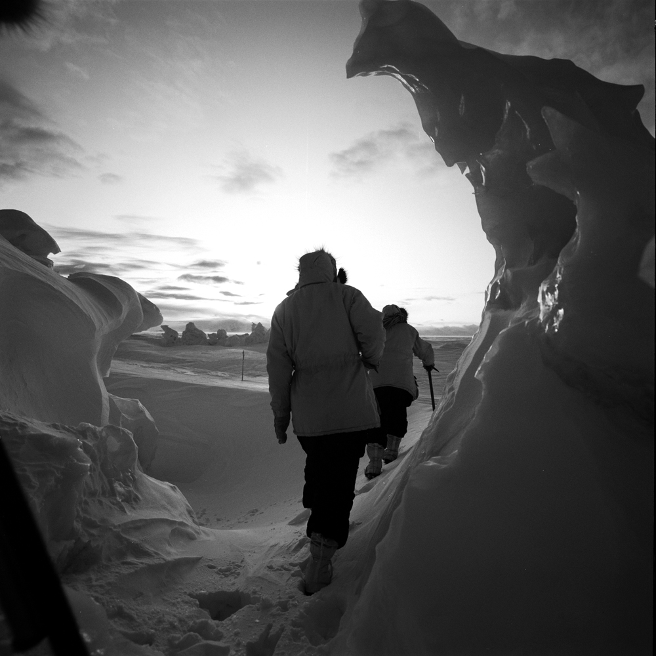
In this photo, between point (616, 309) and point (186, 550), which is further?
point (186, 550)

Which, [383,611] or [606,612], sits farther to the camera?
[383,611]

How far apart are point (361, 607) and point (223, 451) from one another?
4988mm

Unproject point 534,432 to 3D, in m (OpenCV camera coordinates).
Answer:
(0.79, 0.40, 1.45)

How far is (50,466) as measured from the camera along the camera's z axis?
7.24 ft

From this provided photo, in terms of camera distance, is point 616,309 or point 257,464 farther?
point 257,464

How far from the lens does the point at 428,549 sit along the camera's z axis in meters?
1.47

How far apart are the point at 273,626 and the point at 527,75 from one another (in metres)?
3.07

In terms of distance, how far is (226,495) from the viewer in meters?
5.04

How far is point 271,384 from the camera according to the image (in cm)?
240

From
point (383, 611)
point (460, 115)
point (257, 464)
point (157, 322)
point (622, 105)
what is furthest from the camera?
point (157, 322)

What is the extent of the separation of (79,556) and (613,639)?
251 centimetres

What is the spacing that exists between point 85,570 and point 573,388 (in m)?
2.60

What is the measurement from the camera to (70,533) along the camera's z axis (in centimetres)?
216

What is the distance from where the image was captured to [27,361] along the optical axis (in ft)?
14.6

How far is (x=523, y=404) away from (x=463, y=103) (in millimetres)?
1828

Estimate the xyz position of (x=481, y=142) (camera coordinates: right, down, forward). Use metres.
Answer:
(0.94, -1.14, 2.32)

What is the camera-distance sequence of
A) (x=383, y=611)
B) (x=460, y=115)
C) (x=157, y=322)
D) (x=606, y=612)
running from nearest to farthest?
1. (x=606, y=612)
2. (x=383, y=611)
3. (x=460, y=115)
4. (x=157, y=322)

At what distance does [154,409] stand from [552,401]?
739 centimetres

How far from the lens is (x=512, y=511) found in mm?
1396

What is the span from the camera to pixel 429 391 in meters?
10.0

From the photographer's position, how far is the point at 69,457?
7.52 ft

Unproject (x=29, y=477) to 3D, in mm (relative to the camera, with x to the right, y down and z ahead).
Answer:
(-1643, 821, 2088)
